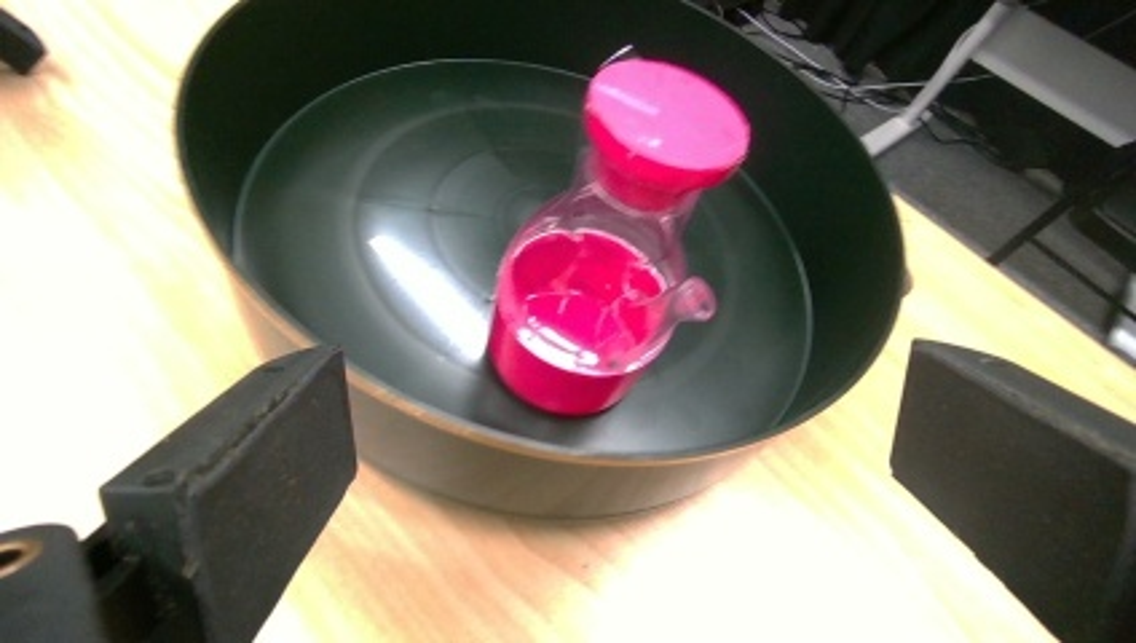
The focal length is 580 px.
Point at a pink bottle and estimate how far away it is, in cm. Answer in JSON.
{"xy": [598, 290], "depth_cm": 18.0}
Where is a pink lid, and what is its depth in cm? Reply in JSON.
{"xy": [665, 121], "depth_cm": 14.5}
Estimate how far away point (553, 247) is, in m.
0.177
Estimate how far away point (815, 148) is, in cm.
29.9
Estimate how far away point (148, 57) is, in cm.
31.9
